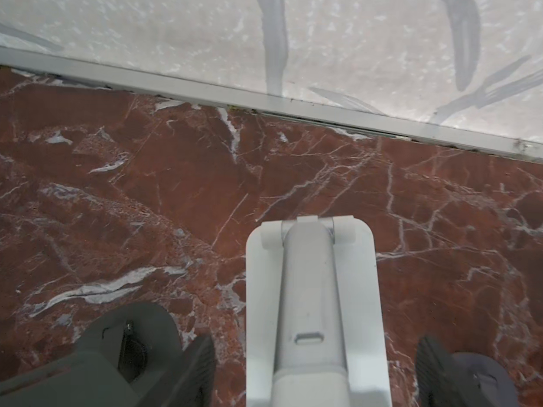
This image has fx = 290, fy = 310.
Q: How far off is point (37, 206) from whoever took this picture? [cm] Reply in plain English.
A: Looking through the camera, point (37, 206) is about 31.2 cm away.
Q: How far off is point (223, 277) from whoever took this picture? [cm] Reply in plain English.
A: Looking through the camera, point (223, 277) is about 28.4 cm away.
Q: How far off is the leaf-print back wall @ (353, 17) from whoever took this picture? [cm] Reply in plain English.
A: Looking through the camera, the leaf-print back wall @ (353, 17) is about 24.3 cm away.
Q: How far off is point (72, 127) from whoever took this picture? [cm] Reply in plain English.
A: Looking through the camera, point (72, 127) is about 33.4 cm away.
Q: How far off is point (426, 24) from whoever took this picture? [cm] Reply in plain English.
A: Looking through the camera, point (426, 24) is about 23.1 cm away.
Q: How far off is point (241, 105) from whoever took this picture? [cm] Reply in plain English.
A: Looking through the camera, point (241, 105) is about 34.1 cm away.
